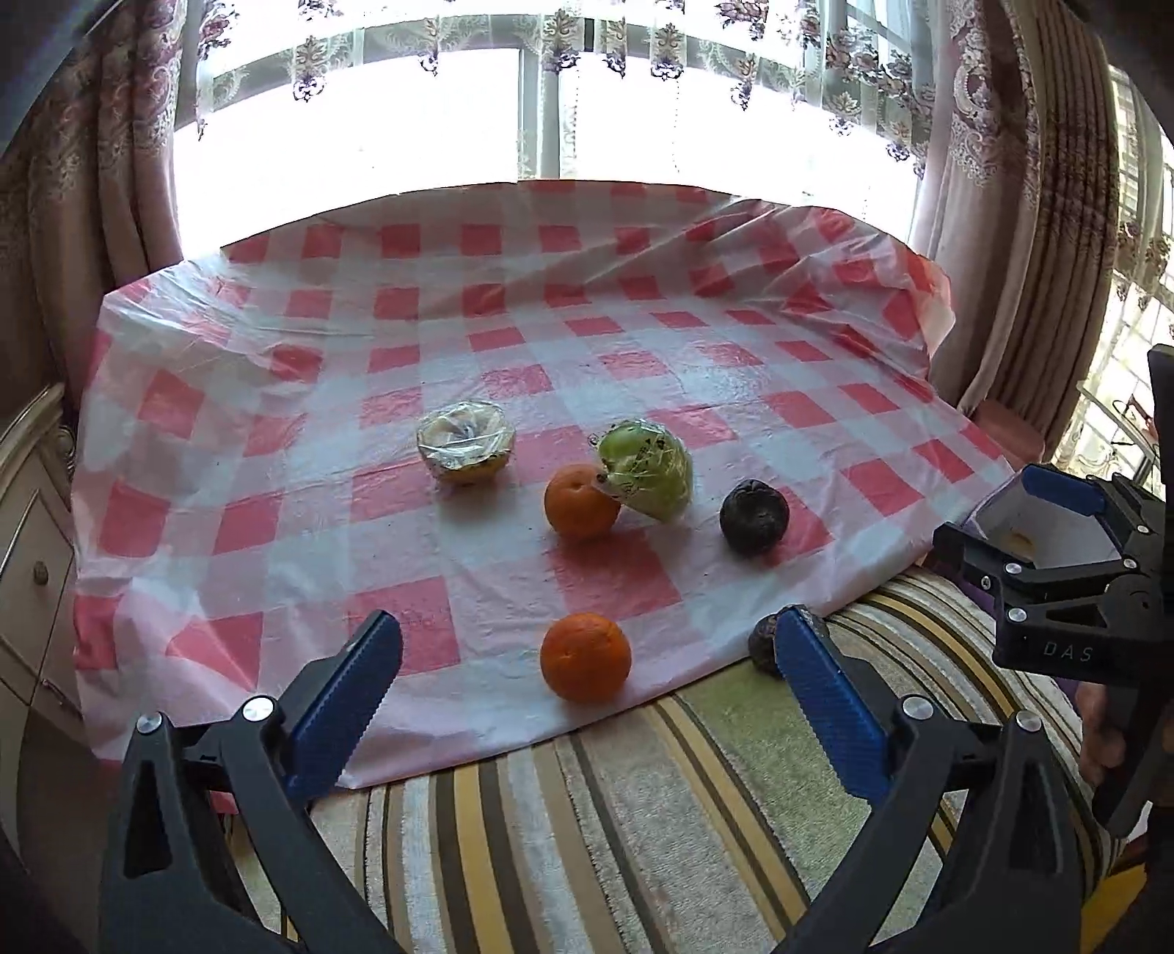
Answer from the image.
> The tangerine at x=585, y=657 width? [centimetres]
3.7cm.
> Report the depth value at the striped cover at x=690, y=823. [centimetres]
12.0cm.
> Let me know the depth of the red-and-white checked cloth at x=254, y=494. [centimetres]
27.4cm.
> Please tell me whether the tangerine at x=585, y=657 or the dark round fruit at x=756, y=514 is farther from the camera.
The dark round fruit.
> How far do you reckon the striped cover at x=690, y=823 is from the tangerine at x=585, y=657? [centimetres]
7.6cm.
